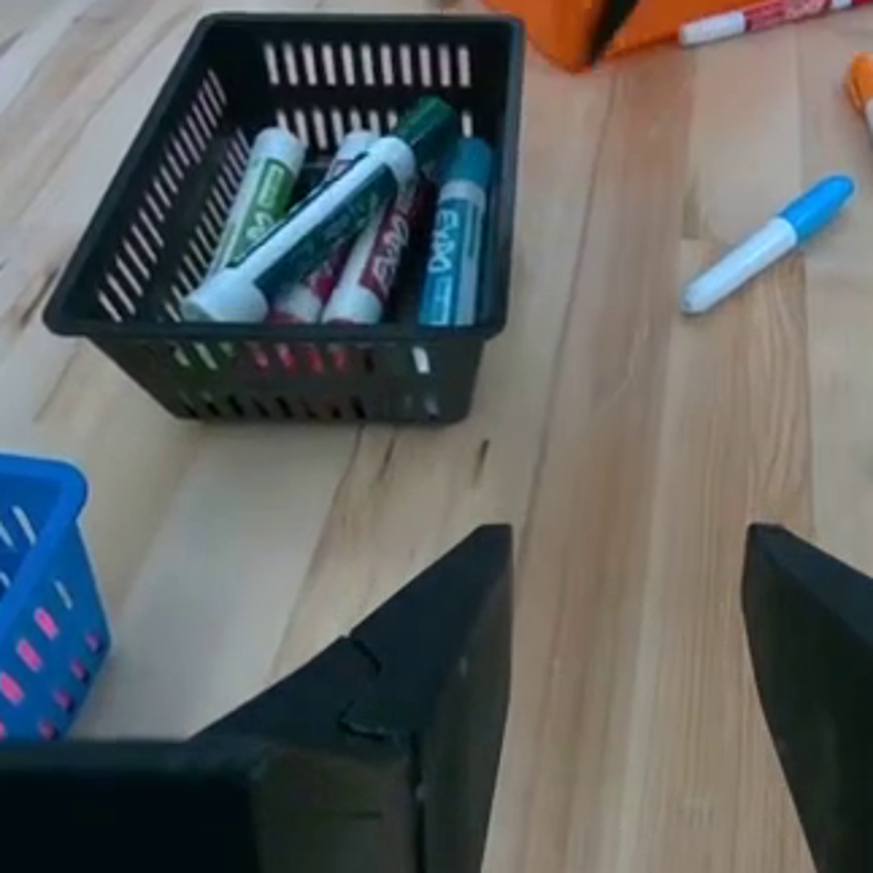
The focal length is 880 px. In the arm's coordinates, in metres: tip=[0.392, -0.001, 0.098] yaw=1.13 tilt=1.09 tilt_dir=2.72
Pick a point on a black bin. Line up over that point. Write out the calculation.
Black bin: at (312, 220)
Spot straight below the gripper: (623, 838)
Offset right in the picture ~ -0.085 m
Offset up in the picture ~ 0.158 m
Picture right, in the arm's axes = (cos(yaw), sin(yaw)) = (cos(1.13), sin(1.13)) = (0.427, 0.904)
Picture up, in the arm's axes = (-sin(yaw), cos(yaw)) = (-0.904, 0.427)
Move = offset right * picture right + offset up * picture up = -0.085 * (0.427, 0.904) + 0.158 * (-0.904, 0.427) = (-0.179, -0.009) m
Goal = tip + move = (0.392, -0.001) + (-0.179, -0.009) = (0.213, -0.010) m
Distance to move = sqrt((-0.179)**2 + (-0.009)**2) = 0.179 m
Lined up already (within 0.02 m)? 0.179 >= 0.02, so no
